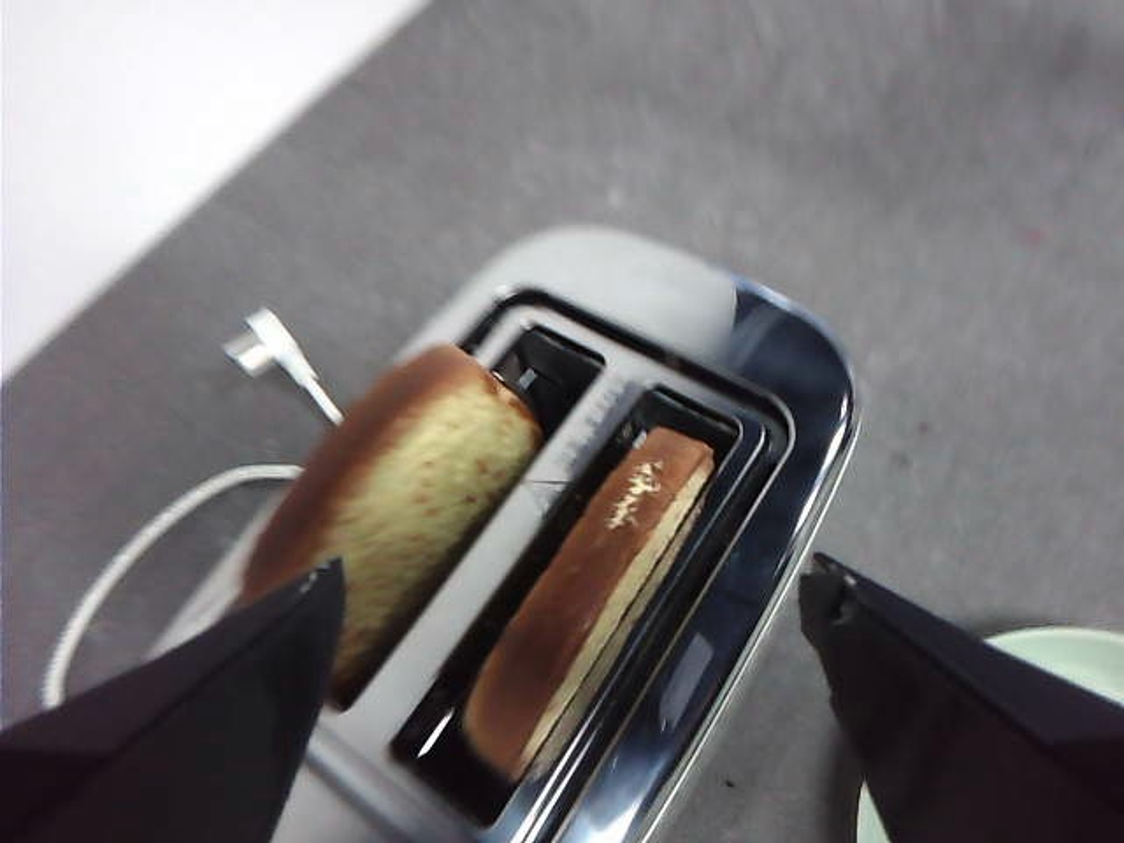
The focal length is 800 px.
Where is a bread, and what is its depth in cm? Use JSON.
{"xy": [548, 662], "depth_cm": 19.5}
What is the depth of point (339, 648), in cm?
24.8
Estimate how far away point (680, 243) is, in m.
0.541
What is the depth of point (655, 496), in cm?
21.6
